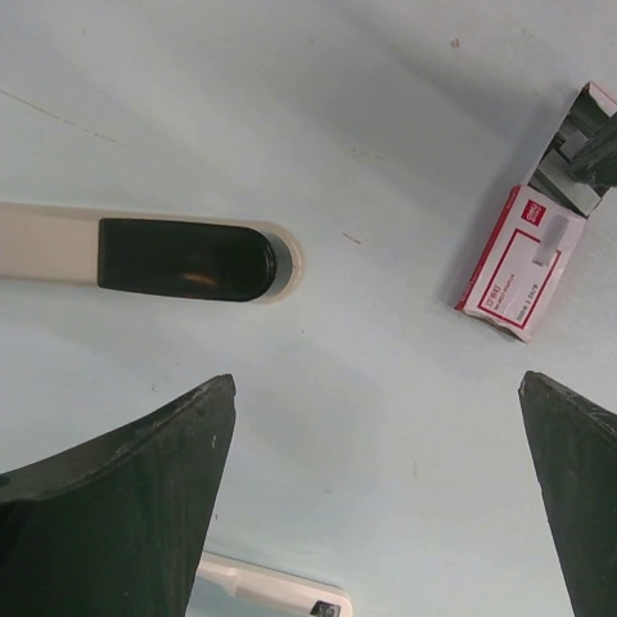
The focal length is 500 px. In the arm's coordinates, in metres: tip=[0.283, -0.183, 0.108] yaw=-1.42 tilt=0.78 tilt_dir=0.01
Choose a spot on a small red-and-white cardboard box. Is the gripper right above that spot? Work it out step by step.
Small red-and-white cardboard box: pixel (535, 237)
Spot straight below the gripper: (353, 328)
Error right in the picture ~ 0.088 m
Error up in the picture ~ 0.042 m
Picture right, in the arm's axes = (cos(yaw), sin(yaw)) = (cos(-1.42), sin(-1.42)) = (0.150, -0.989)
Picture up, in the arm's axes = (-sin(yaw), cos(yaw)) = (0.989, 0.150)
Move = error right * picture right + error up * picture up = 0.088 * (0.150, -0.989) + 0.042 * (0.989, 0.150) = (0.055, -0.081) m
Goal = tip + move = (0.283, -0.183) + (0.055, -0.081) = (0.338, -0.264) m
Distance to move = sqrt(0.055**2 + (-0.081)**2) = 0.098 m
Lined up (within 0.02 m)? 0.098 >= 0.02, so no
